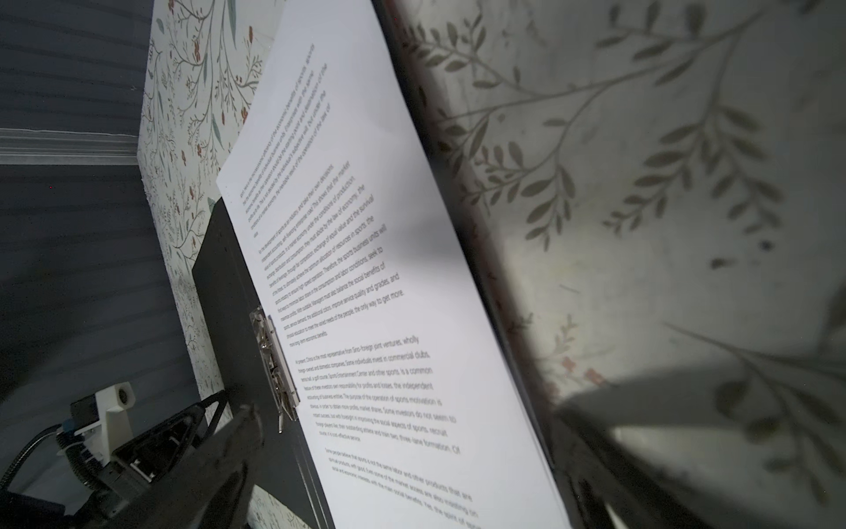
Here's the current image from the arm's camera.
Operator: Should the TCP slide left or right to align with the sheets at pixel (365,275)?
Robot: Left
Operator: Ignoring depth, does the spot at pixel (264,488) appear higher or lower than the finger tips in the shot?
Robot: Lower
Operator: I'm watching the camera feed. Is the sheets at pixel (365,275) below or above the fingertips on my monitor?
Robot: Above
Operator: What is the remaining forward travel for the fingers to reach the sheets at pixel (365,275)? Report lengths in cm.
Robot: About 6.5 cm
